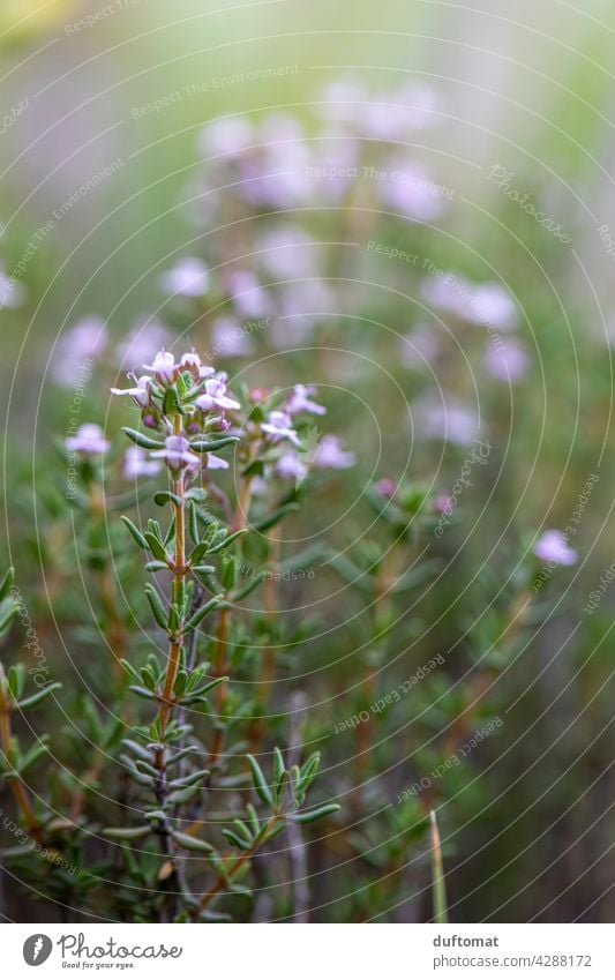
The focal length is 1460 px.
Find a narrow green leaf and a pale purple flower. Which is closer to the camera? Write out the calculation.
Narrow green leaf: at (437, 874), depth ≈ 26.3 cm
Pale purple flower: at (79, 349), depth ≈ 33.0 cm
Depths: 26.3 < 33.0
Answer: narrow green leaf
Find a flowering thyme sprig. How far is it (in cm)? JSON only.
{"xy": [185, 457], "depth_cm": 22.5}
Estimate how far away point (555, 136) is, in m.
0.438
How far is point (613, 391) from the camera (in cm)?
37.1
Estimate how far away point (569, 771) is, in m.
0.339
